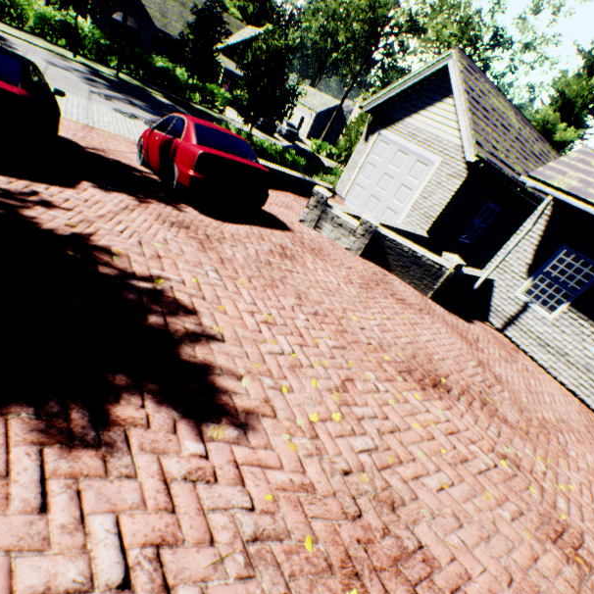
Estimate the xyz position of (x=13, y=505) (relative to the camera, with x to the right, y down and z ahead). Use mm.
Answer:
(-1606, 1179, 1746)

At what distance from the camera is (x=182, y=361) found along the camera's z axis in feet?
9.95

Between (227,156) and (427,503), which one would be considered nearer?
(427,503)

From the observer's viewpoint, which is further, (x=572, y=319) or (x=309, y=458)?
(x=572, y=319)

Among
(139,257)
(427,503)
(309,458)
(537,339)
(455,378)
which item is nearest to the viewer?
(309,458)

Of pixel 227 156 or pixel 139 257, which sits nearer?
pixel 139 257

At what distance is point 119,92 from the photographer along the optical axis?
1785 cm

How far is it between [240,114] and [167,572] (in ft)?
61.3

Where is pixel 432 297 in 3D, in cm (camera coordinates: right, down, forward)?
(342, 1, 797)

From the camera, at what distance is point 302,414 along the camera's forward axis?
3154 mm

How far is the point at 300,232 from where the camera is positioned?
7.39 metres

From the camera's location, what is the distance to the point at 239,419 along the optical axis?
280 cm

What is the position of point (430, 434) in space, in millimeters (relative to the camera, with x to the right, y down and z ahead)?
(1609, 1658, 3796)

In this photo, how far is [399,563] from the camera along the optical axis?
2.43m

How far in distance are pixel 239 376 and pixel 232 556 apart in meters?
1.47

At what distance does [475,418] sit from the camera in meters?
4.60

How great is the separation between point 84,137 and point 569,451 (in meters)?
13.9

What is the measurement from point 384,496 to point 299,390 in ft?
4.03

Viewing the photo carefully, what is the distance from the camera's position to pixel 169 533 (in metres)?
1.95

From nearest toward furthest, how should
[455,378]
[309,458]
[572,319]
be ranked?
[309,458]
[455,378]
[572,319]

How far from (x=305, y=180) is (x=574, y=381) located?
1079cm

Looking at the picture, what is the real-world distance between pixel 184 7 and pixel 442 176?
3695cm

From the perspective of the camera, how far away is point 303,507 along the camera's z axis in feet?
7.99
